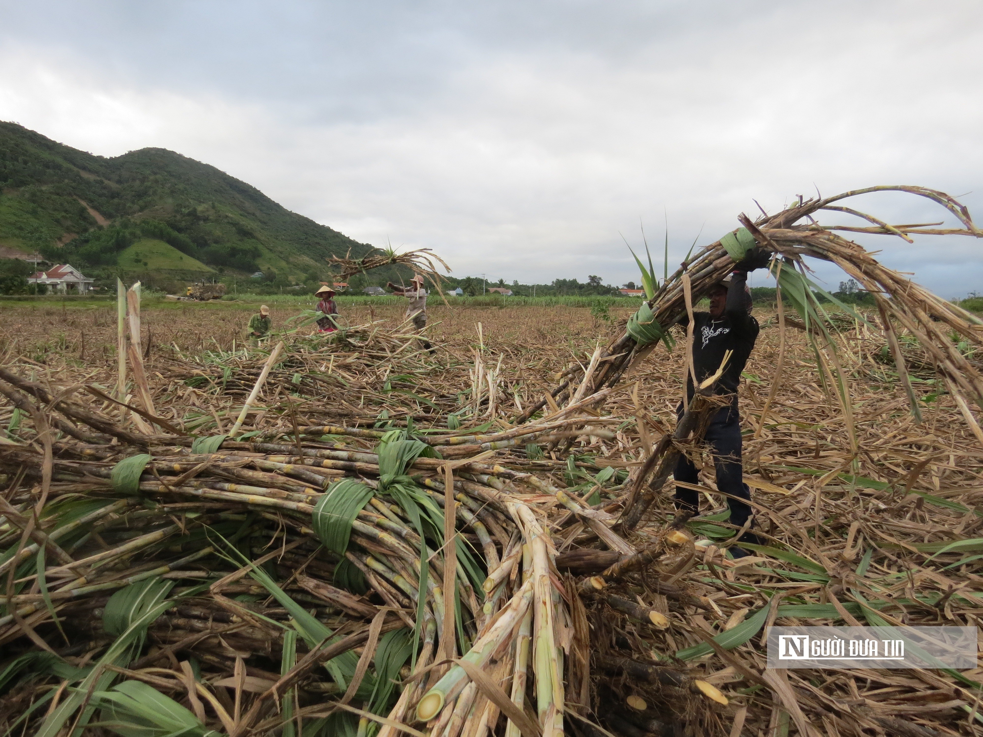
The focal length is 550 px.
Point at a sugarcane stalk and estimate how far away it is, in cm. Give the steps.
Position in the image: (475, 656)
Edge pixels: (419, 719), (532, 581)
Apparent size = sqrt((532 - 419)^2 + (719 - 581)^2) = 178 px
Real size: about 39.1 cm
Depth = focal length * real size / apparent size = 550 * 39.1 / 178 = 120.8 cm
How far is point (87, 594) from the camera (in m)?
1.70
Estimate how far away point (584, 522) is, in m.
1.53
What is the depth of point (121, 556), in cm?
174.8
